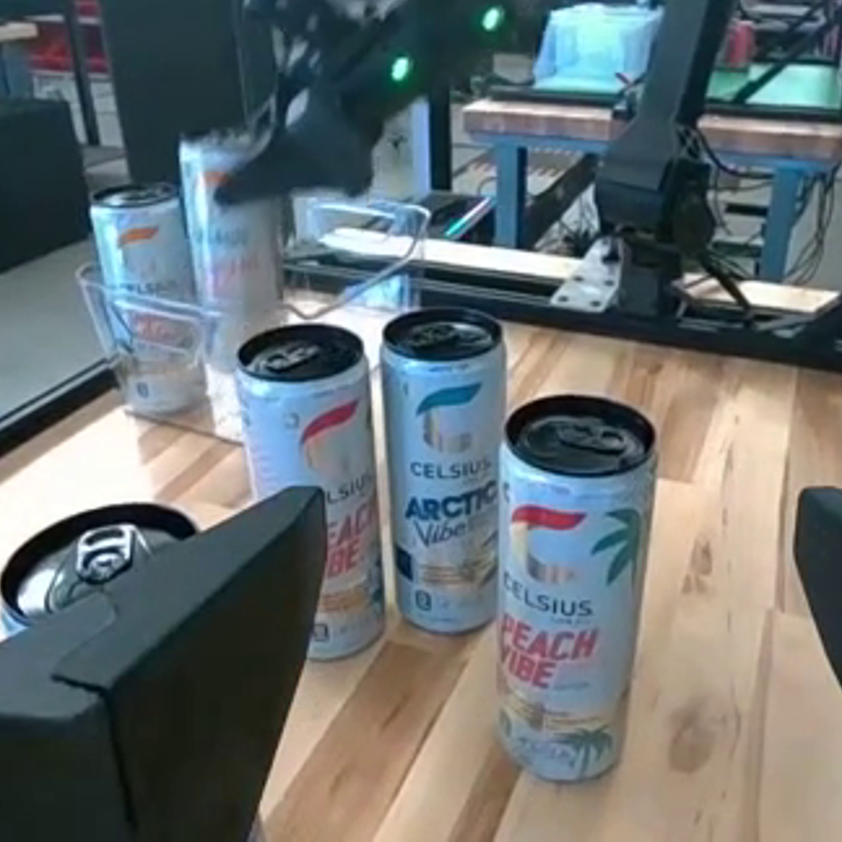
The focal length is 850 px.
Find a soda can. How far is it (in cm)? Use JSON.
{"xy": [443, 344], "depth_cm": 36.6}
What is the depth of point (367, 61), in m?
0.45
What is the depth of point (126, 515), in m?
0.26
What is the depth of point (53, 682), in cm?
5.9
